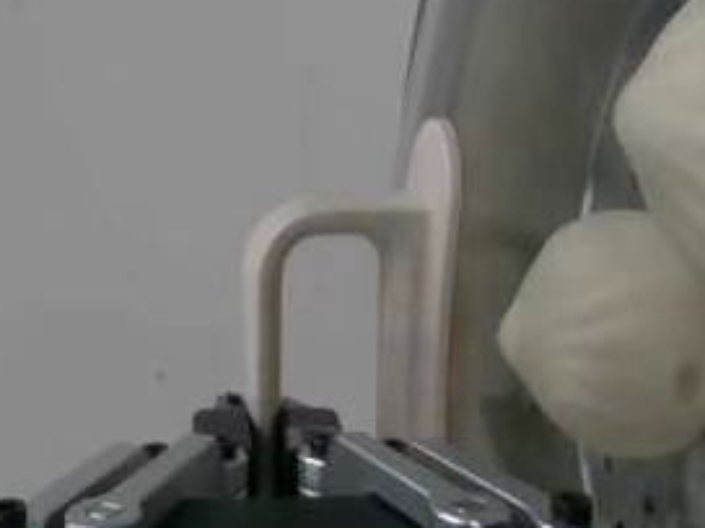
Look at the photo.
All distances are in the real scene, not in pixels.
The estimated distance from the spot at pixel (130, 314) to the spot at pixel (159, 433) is eight centimetres.
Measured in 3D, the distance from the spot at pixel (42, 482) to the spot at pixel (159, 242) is seventeen centimetres.
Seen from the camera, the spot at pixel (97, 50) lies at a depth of forty-seven centimetres.
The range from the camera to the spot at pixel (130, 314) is fifty centimetres.
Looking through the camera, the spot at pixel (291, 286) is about fifty-one centimetres away.
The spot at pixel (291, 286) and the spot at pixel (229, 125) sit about ten centimetres from each other.
